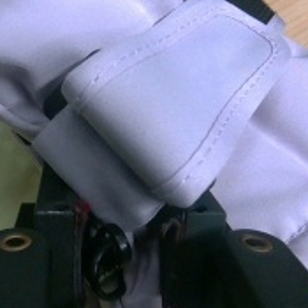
[request] I'd like the distance from the camera to the surface at (2, 211). (in m) Roughly is fine. Just the number.
[reply] 0.22
[request] Check: the surface at (197, 64) nearer than 0.12 m to camera? Reply YES or NO.
[reply] YES
[request] Please report the distance between the lens and the surface at (139, 180). (in m) Roughly is fine. Just the number.
[reply] 0.08
[request] Find the depth of the surface at (148, 275). (in m) Roughly is fine. Just the number.
[reply] 0.09
